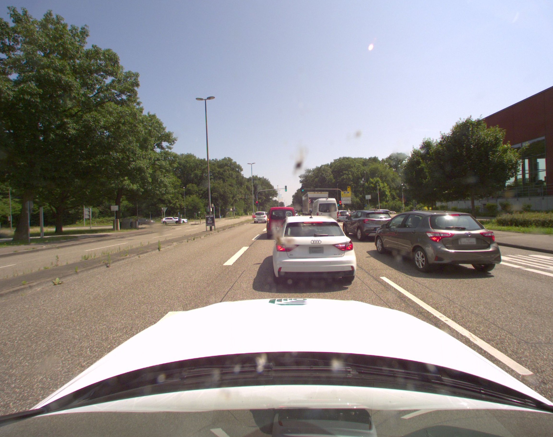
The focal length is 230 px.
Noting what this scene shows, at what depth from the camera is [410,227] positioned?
6237mm

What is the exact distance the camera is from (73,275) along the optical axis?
5.73m

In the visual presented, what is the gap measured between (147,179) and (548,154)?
4508 cm

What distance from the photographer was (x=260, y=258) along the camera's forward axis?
776 centimetres

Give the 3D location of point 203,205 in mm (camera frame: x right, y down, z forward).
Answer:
(-23976, -4475, 78257)

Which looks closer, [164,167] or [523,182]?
[523,182]

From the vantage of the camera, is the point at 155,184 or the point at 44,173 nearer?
the point at 44,173

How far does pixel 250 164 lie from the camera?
42650mm

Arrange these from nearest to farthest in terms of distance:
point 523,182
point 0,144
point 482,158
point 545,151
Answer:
1. point 0,144
2. point 482,158
3. point 545,151
4. point 523,182

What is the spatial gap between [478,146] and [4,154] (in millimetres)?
31356

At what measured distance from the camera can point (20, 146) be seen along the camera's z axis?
15.0 metres

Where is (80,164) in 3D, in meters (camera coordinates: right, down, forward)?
(-14.51, -3.95, 17.74)

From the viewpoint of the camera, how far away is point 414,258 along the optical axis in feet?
19.3

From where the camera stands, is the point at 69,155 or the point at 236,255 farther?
the point at 69,155

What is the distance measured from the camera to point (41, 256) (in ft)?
37.5

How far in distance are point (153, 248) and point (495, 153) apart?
75.0 ft

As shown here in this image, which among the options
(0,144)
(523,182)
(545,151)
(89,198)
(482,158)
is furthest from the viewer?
(89,198)

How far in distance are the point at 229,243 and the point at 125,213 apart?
82.4 metres

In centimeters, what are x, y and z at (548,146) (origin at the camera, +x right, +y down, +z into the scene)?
(2639, -686, 2141)

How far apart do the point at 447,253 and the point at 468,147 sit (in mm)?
16818

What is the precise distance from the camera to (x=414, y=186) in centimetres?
2591

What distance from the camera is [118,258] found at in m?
7.51

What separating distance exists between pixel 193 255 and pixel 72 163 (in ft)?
50.7
